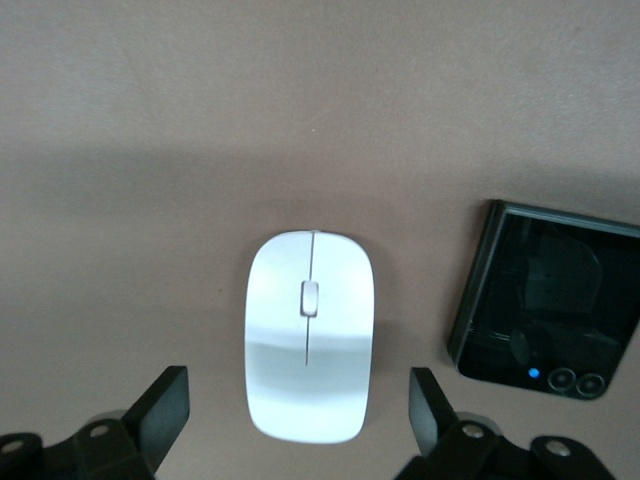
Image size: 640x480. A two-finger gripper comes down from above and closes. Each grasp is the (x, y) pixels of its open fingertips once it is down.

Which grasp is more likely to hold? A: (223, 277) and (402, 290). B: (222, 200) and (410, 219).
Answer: A

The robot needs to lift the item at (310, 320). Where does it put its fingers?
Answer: [[231, 330], [392, 338]]

